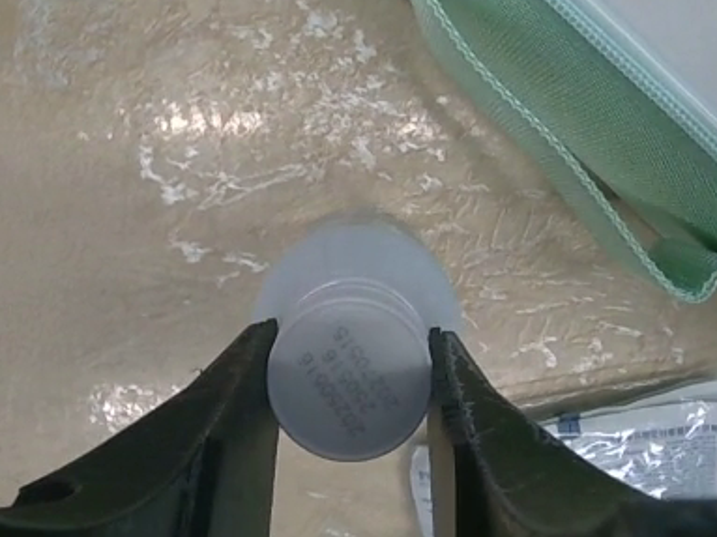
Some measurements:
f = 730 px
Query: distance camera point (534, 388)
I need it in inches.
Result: roughly 8.8 in
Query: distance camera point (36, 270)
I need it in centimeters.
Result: roughly 22.2 cm
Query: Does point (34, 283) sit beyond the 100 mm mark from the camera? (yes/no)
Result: yes
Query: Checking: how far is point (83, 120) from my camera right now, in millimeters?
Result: roughly 216 mm
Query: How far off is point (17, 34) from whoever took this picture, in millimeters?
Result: roughly 213 mm
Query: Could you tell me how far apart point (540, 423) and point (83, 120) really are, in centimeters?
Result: roughly 16.1 cm
